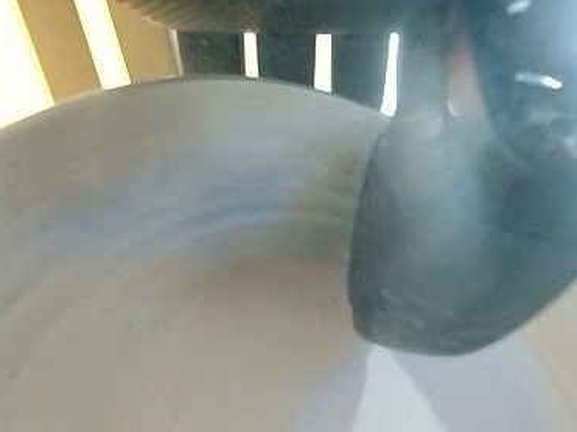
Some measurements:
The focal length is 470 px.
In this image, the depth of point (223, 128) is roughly 8.5 centimeters.
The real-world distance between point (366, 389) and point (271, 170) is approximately 5.0 centimeters.
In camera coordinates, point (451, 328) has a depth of 7.6 centimeters.
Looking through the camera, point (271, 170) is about 8.9 centimeters away.
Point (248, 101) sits 8.3 centimeters from the camera.
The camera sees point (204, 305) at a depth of 9.7 centimeters.
